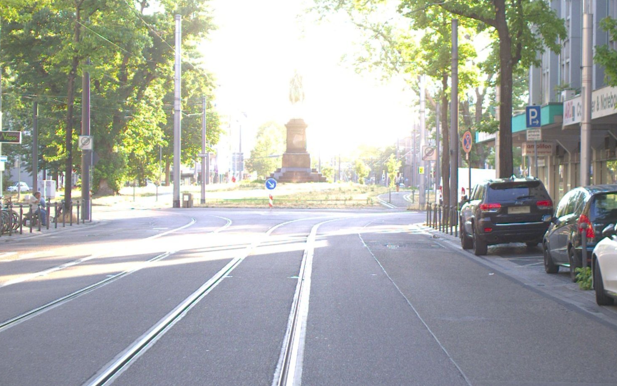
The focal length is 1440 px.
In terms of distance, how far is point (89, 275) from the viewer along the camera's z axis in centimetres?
2406

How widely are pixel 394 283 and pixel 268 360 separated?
1024cm

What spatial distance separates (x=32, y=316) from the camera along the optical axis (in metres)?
17.1

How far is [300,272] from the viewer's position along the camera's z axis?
25.7 meters

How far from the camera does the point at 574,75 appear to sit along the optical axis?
187ft

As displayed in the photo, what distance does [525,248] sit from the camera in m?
35.4

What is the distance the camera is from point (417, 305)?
60.7ft

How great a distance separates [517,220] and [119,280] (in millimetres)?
12365

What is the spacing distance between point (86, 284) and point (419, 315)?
22.4 feet

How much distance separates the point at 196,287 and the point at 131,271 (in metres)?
4.60

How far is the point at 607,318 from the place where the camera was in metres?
17.6

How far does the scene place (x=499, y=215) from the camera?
32.9m

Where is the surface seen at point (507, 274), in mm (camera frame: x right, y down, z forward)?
(3600, 1468, 26001)

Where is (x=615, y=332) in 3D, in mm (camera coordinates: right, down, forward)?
(3370, 1525, 15802)

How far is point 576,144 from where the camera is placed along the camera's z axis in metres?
52.5

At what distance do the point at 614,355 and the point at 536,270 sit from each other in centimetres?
1429

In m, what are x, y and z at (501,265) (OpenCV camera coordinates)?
(3.89, 1.45, 28.98)

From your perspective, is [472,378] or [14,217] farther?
[14,217]

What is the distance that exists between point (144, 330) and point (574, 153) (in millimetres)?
40752
